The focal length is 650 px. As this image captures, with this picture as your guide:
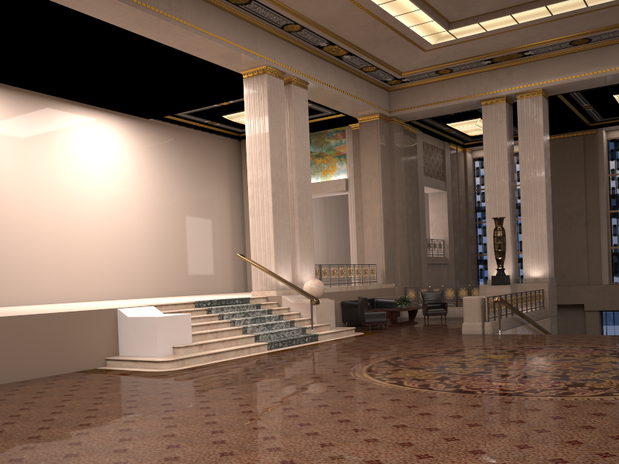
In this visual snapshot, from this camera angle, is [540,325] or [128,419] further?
[540,325]

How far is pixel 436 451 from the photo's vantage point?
4702mm

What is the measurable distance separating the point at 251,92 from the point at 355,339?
643 centimetres

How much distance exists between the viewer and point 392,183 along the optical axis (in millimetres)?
20904

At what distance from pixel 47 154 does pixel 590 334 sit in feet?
62.2

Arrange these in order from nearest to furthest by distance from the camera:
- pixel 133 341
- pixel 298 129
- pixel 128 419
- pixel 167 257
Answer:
pixel 128 419 → pixel 133 341 → pixel 298 129 → pixel 167 257

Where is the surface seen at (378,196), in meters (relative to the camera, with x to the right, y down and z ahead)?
(2.15, -1.09, 20.36)

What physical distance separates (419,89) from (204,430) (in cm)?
1642

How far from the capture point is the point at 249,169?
15850 millimetres

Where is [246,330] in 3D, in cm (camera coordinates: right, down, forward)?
(-123, 194, 1276)

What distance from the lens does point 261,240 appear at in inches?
614

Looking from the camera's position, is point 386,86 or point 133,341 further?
point 386,86

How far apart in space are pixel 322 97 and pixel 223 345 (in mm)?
9070

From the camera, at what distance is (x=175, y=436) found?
555 centimetres

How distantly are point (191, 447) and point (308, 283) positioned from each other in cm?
994

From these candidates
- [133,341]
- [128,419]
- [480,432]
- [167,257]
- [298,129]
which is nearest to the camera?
[480,432]

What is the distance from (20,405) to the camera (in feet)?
24.3

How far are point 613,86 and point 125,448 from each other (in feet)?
59.7

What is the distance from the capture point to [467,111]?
20.6 metres

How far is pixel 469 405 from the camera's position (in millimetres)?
6293

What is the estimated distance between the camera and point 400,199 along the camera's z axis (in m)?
21.0

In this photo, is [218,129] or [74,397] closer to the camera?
[74,397]

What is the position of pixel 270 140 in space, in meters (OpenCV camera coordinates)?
(-0.91, -2.14, 15.60)
